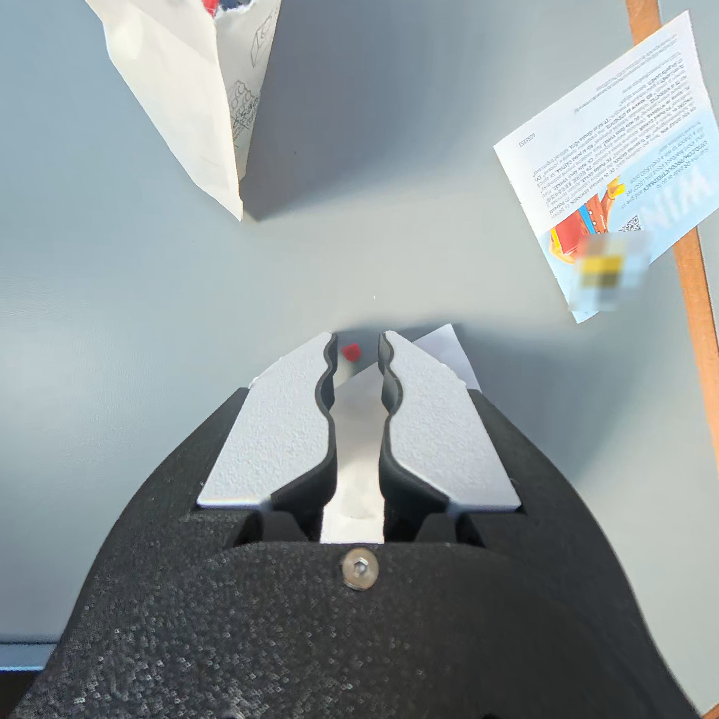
| the point at (296, 371) distance to camera | 4.0 inches |
| the white paper bag at (187, 97) distance to camera | 3.0 inches |
| the tiny red stud at (351, 352) distance to camera | 5.8 inches |
| the point at (708, 541) distance to camera | 8.8 inches |
| the point at (26, 482) distance to camera | 5.0 inches |
| the point at (100, 318) distance to camera | 4.9 inches |
